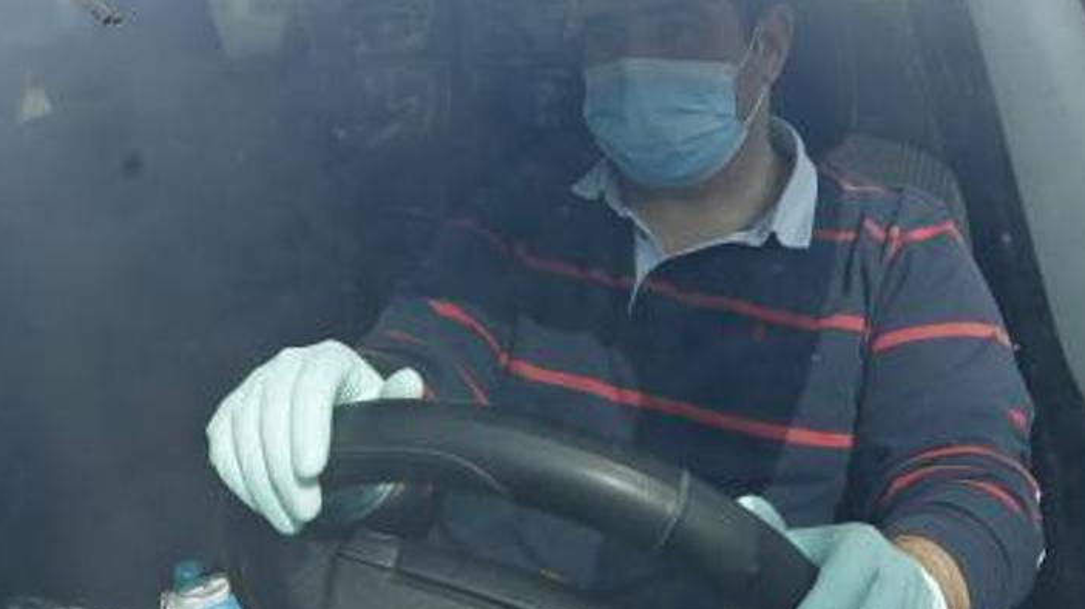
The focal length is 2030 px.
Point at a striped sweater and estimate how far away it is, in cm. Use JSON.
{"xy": [738, 376], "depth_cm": 129.4}
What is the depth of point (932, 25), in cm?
137.5
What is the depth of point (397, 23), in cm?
152.6
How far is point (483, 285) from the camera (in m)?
1.40
